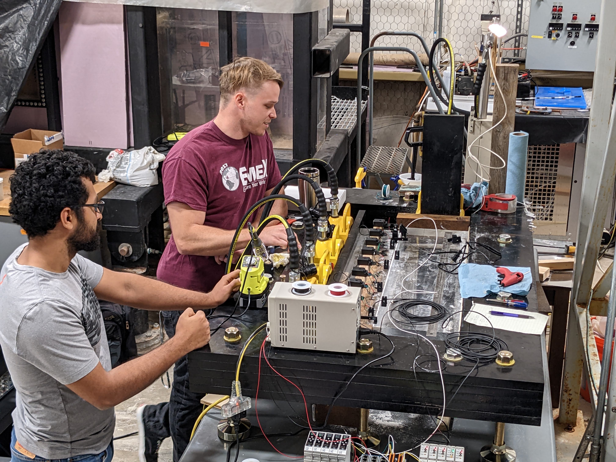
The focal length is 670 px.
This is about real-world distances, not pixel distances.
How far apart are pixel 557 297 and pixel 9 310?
2.53 m

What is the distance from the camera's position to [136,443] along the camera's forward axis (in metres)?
3.11

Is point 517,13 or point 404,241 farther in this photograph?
point 517,13

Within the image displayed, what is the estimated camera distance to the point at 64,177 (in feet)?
5.68

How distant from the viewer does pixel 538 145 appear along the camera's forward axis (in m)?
4.88

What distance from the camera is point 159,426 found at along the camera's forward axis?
2406mm

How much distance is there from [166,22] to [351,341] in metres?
3.04

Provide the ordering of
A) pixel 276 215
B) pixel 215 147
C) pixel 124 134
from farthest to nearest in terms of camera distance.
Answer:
1. pixel 124 134
2. pixel 215 147
3. pixel 276 215

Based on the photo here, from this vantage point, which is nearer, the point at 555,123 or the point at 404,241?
the point at 404,241

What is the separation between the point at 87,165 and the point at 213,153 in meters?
0.76

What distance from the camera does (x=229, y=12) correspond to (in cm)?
405

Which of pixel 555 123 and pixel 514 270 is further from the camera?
pixel 555 123

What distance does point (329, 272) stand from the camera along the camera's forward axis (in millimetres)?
2291

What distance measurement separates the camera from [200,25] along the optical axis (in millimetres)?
4172

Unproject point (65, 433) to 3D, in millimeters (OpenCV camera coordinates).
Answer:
(-672, 561, 1846)

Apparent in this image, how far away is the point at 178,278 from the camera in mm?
2598

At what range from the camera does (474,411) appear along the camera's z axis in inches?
67.6

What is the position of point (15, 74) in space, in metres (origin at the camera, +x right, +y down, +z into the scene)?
(-1.63, -0.87, 3.71)

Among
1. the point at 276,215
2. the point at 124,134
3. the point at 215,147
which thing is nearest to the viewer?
the point at 276,215

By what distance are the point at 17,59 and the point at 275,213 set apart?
194cm

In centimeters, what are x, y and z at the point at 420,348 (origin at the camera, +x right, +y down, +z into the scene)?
(31, 32, 183)

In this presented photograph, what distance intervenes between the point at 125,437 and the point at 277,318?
5.83ft

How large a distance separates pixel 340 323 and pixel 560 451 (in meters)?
1.91
